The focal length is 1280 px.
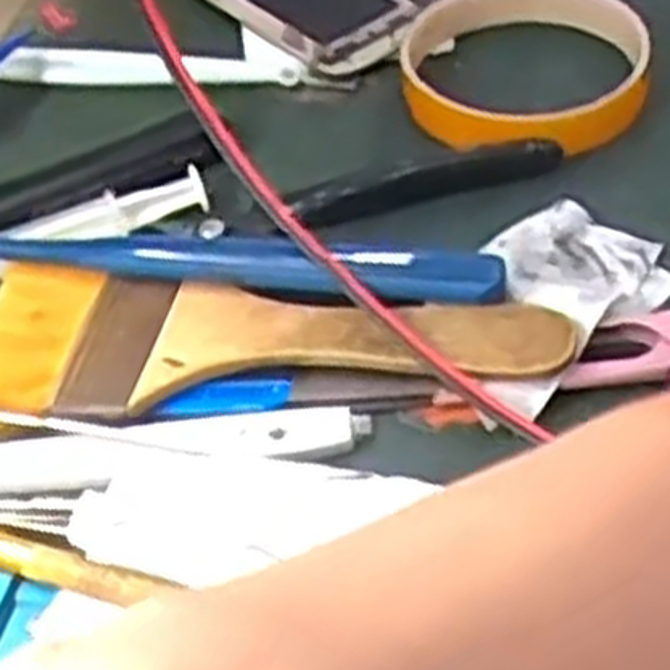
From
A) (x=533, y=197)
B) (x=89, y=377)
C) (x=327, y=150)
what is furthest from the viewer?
(x=327, y=150)

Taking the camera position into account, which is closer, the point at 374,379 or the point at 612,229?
the point at 374,379

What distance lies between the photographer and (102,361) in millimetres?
347

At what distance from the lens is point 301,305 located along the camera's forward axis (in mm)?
347

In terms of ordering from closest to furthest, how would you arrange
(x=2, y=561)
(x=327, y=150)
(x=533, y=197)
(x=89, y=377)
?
1. (x=2, y=561)
2. (x=89, y=377)
3. (x=533, y=197)
4. (x=327, y=150)

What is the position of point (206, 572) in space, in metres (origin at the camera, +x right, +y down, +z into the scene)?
(-0.028, 0.053, 0.293)

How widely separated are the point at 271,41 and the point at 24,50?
86 millimetres

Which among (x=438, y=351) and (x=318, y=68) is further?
(x=318, y=68)

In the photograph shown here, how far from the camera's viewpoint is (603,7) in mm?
432

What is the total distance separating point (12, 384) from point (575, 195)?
0.17m

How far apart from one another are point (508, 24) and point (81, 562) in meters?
0.25

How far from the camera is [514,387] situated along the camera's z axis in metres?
0.32

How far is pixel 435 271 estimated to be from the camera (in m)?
0.33

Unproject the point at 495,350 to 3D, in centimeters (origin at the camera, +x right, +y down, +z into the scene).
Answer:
(4.1, 0.4, 32.7)

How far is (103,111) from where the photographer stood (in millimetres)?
437

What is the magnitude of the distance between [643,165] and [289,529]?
0.17 meters

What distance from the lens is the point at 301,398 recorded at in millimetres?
338

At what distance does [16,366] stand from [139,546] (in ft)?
0.24

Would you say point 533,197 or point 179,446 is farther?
point 533,197

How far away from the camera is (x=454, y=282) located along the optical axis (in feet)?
1.09

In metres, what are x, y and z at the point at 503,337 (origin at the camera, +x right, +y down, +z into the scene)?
(0.044, 0.001, 0.328)

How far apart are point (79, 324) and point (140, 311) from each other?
1.7cm

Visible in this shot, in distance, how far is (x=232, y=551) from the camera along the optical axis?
29.5 centimetres
